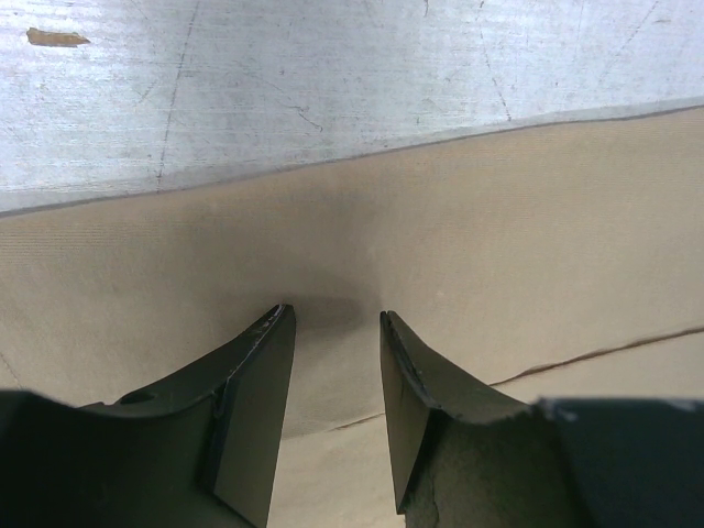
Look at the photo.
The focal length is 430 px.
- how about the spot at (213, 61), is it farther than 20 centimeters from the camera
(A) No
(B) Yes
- A
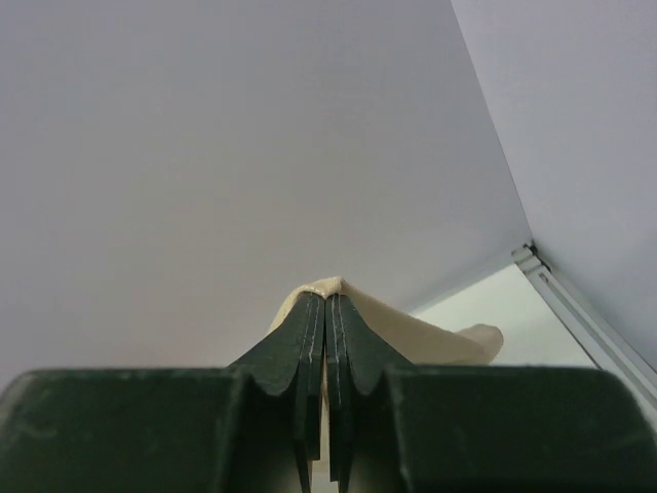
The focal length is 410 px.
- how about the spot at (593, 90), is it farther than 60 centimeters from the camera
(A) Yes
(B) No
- B
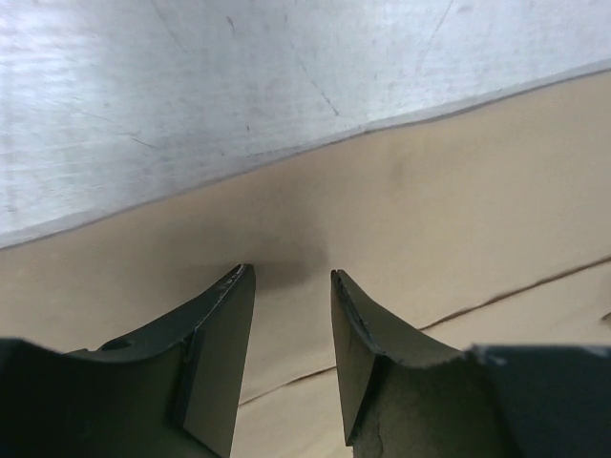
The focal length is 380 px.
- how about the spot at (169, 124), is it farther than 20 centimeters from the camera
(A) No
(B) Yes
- A
